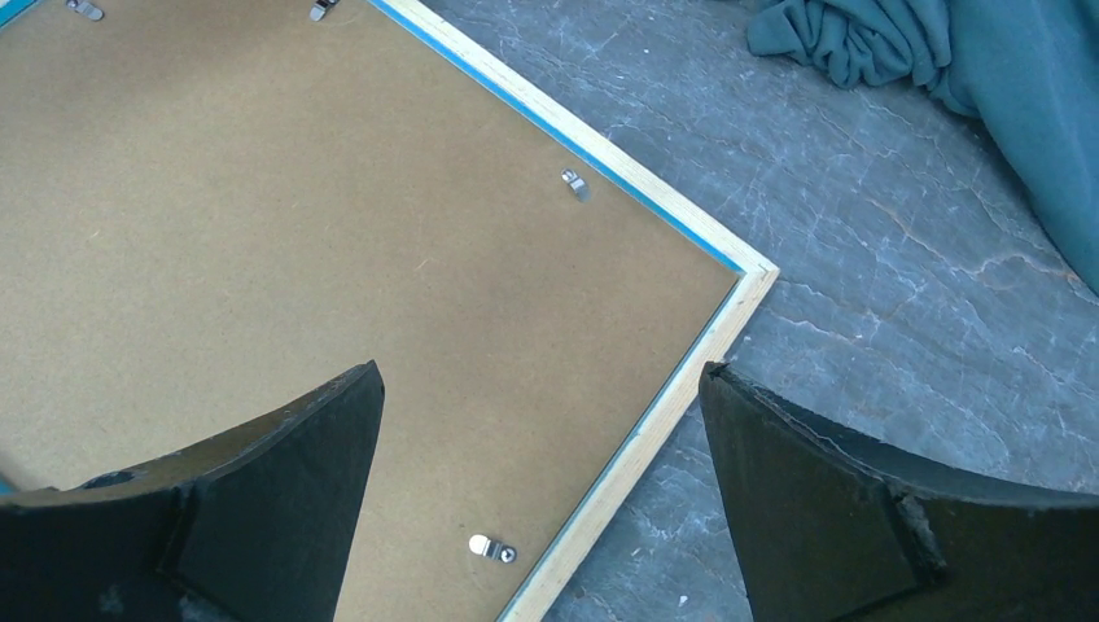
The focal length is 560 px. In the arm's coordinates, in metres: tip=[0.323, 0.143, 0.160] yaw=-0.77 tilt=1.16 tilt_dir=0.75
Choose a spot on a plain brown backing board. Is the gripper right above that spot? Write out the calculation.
Plain brown backing board: at (292, 213)
Where the gripper would land: (510, 419)
Offset right in the picture ≈ -0.120 m
Offset up in the picture ≈ 0.108 m
Picture right, in the arm's axes = (cos(yaw), sin(yaw)) = (cos(-0.77), sin(-0.77)) = (0.718, -0.696)
Picture up, in the arm's axes = (-sin(yaw), cos(yaw)) = (0.696, 0.718)
Move = offset right × picture right + offset up × picture up = -0.120 × (0.718, -0.696) + 0.108 × (0.696, 0.718) = (-0.011, 0.161) m
Goal = tip + move = (0.323, 0.143) + (-0.011, 0.161) = (0.312, 0.304) m
Length of the move = √((-0.011)² + 0.161²) = 0.161 m
Lined up (within 0.02 m)? 0.161 ≥ 0.02, so no
